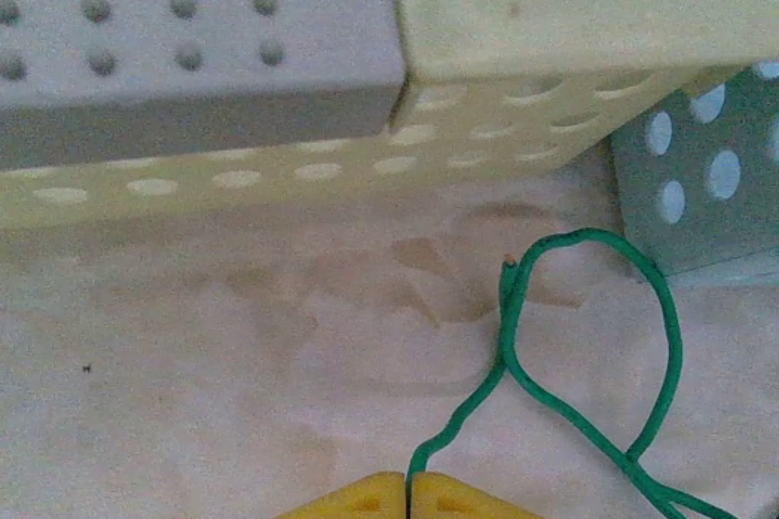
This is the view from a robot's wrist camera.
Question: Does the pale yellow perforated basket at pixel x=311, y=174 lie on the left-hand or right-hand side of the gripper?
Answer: left

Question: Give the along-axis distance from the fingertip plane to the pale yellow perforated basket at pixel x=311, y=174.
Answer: 0.040 m

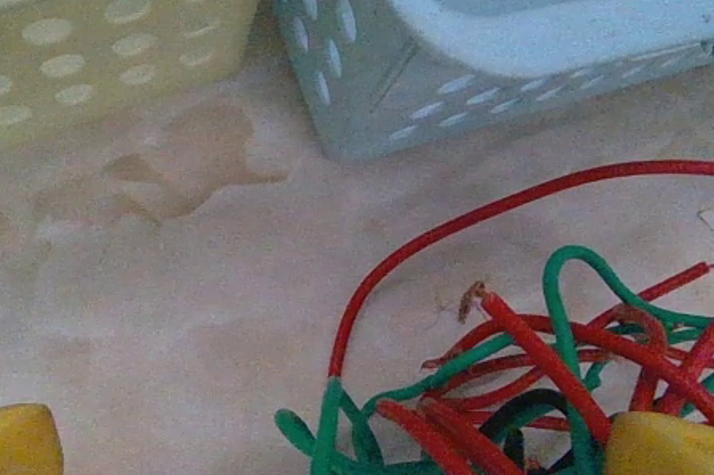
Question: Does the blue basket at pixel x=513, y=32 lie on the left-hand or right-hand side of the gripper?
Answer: right

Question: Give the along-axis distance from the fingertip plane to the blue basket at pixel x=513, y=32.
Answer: 0.027 m

